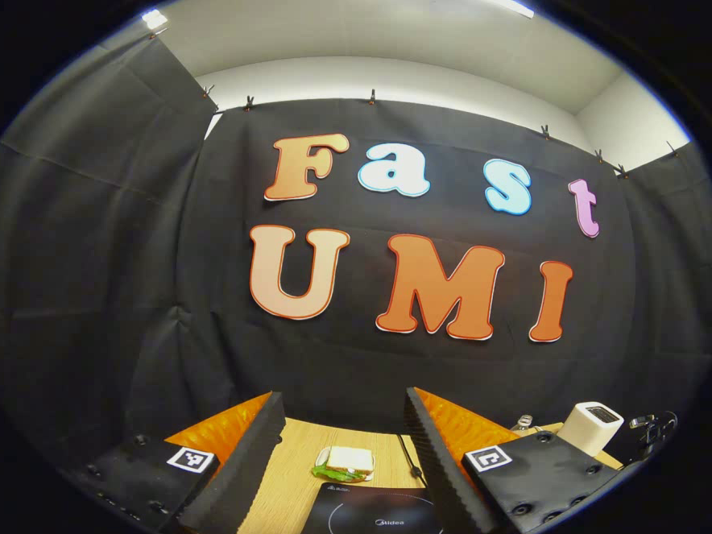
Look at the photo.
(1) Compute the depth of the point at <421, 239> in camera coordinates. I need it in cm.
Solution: 68.0 centimeters
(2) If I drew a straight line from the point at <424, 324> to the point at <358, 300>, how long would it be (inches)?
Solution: 7.7 inches
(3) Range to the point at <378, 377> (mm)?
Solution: 676 millimeters
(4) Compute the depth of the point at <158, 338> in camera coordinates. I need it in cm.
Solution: 57.0 centimeters
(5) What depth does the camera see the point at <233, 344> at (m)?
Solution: 0.732 meters
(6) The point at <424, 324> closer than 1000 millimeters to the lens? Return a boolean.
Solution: true
